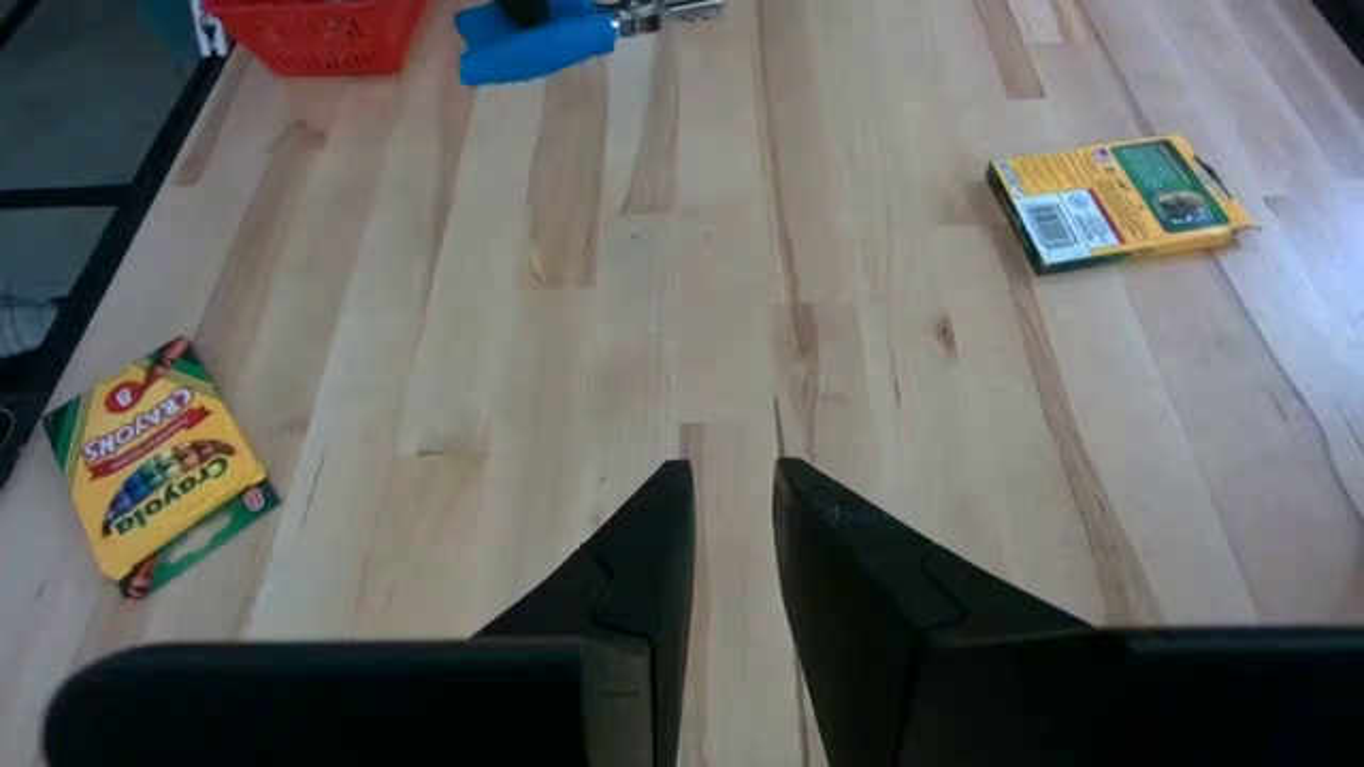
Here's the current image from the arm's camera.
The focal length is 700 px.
1. Say the depth of the box at pixel 1111,203. Report lengths in centimetres. A rough figure will do. Leave out the unit.
36
2. In the real world, how long is the box at pixel 1111,203? Report lengths in centimetres. A rough figure will do. Leave out the unit.
11
